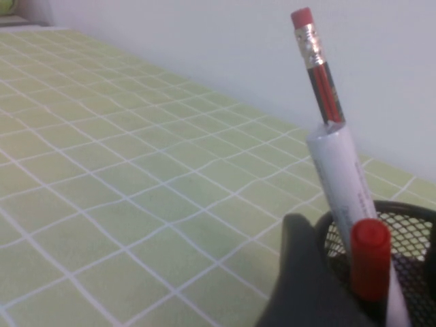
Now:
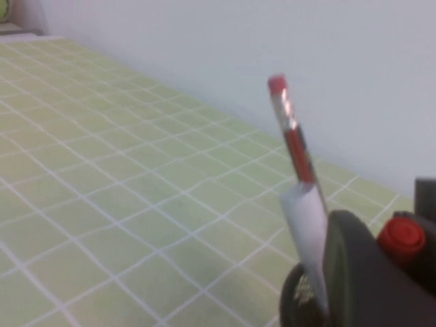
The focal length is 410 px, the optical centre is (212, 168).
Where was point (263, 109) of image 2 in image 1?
[273, 94]
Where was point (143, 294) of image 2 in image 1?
[155, 265]
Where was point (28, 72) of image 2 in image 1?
[34, 59]
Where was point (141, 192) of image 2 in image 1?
[150, 170]
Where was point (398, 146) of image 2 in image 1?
[414, 127]
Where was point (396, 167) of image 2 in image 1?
[411, 149]
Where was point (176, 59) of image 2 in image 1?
[184, 46]
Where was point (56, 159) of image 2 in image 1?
[63, 137]
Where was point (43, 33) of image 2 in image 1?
[48, 24]
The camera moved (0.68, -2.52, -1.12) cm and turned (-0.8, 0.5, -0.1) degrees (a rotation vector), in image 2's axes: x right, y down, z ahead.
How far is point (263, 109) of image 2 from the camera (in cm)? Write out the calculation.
Match in image 1: (273, 94)
Lens distortion: small
Without the rotation = (273, 94) rotated by (0.8, -0.5, 0.1) degrees = (270, 88)
Parallax in y = 88 - 109 = -21 px
Pixels from centre = 88 - 168 = -80 px
Depth = (focal length * move down - pixels from centre * move ahead) / parallax = (410 * (-2.52) - (-80) * (-1.12)) / (-21) = (-1033.2 - 89.6) / (-21) = -1122.8 / (-21) = 53.5 cm
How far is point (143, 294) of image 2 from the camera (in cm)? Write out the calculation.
Match in image 1: (155, 265)
Lens distortion: small
Without the rotation = (155, 265) rotated by (0.8, -0.5, 0.1) degrees = (151, 259)
Parallax in y = 259 - 294 = -35 px
Pixels from centre = 259 - 168 = 91 px
Depth = (focal length * move down - pixels from centre * move ahead) / parallax = (410 * (-2.52) - 91 * (-1.12)) / (-35) = (-1033.2 - (-101.92)) / (-35) = -931.28 / (-35) = 26.6 cm
